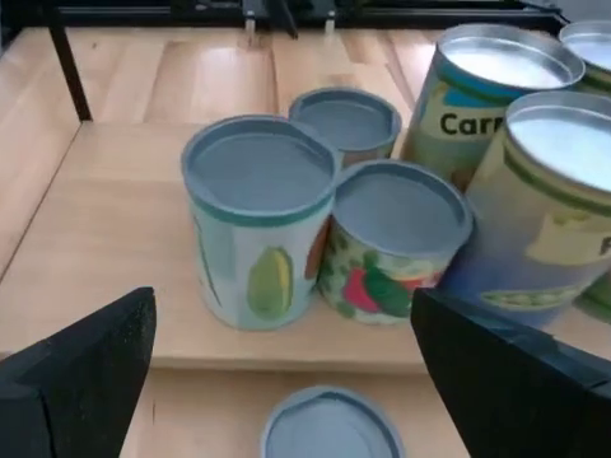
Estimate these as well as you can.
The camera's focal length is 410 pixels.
Sideways bump of the short green-dotted can at [402, 218] with the gripper: trailing edge is left or right, camera view? left
To keep clear of the taller can at [499, 62], which way should the gripper head, left or right, from the camera's view? left
Calling sorted(objects, key=lambda o: o.y) on pixel coordinates with y pointing down, which is first, the short green-dotted can at [402, 218] or the taller can at [499, 62]? the taller can
Which half of the photo could be discarded by mistake without losing the short green-dotted can at [402, 218], left or right? left
